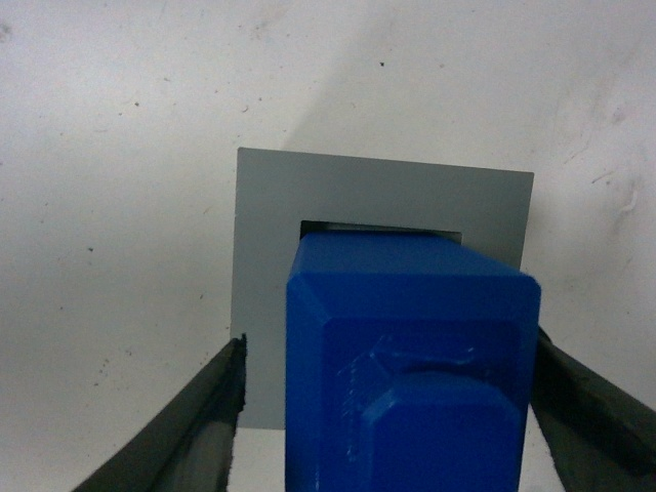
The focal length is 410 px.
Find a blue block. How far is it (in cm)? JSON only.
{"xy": [413, 328], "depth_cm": 7.1}
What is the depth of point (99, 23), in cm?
18.7
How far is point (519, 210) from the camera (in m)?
0.125
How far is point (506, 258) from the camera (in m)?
0.128
